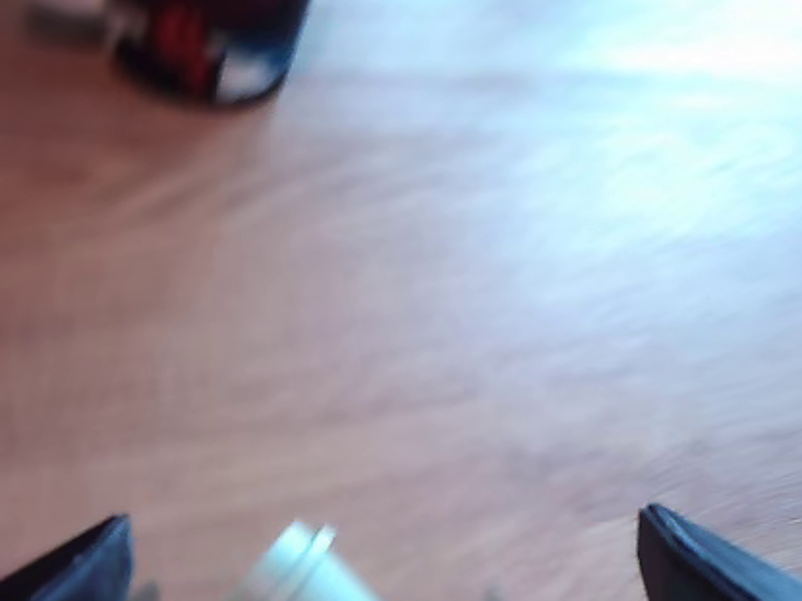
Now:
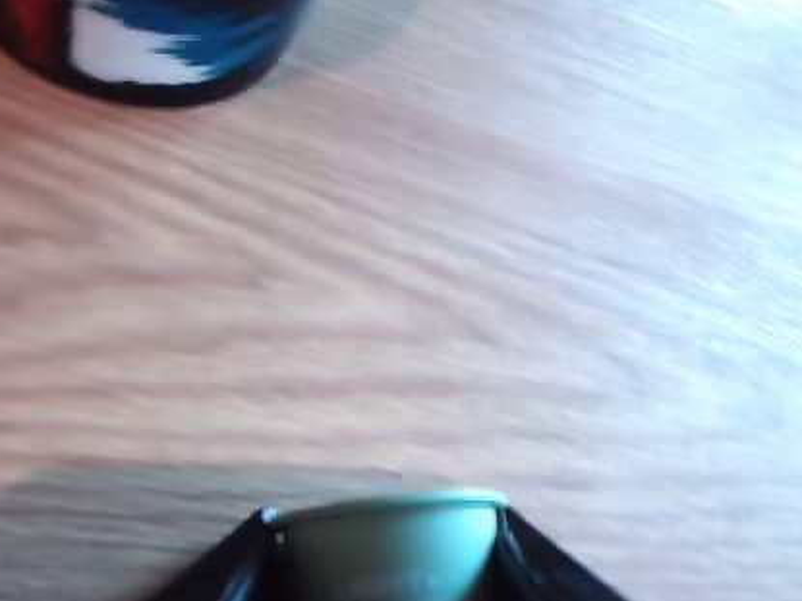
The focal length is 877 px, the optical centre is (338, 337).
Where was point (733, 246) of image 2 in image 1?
[577, 43]
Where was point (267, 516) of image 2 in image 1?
on the gripper
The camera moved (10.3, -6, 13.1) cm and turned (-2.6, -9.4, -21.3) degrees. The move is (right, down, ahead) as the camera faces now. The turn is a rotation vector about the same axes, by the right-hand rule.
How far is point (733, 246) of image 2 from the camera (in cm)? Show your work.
Match in image 1: (577, 43)
Lens distortion: small
With the camera's turn undone = (577, 43) rotated by (2.6, 9.4, 21.3) degrees = (851, 121)
Shift in y = 121 − 246 = -125 px
Pixels from centre = 121 − 337 = -216 px
Depth = (focal length × move down − pixels from centre × move ahead) / shift = (877 × (-6) − (-216) × 13.1) / (-125) = (-5262 − (-2829.6)) / (-125) = -2432.4 / (-125) = 19.5 cm
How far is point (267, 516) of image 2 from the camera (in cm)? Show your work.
Match in image 1: it moves with the camera, so can't triangulate
Depth ≈ 13.0 cm
